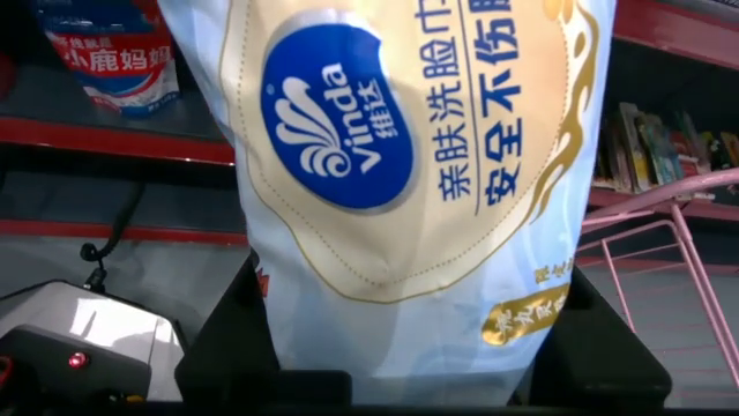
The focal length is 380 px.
Input: what depth is pixel (183, 99) at
Use meters. Format: JSON
Output: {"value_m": 0.645}
Input: I want to know how far pixel (31, 274) is from the camera. Use meters. Format: JSON
Output: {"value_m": 0.879}
Input: Can you measure pixel (156, 304) to pixel (31, 274)? Use meters. Format: JSON
Output: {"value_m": 0.283}
Input: For pixel (91, 376) and pixel (210, 210), which is farther from the camera? Format: JSON
Output: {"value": "pixel (210, 210)"}
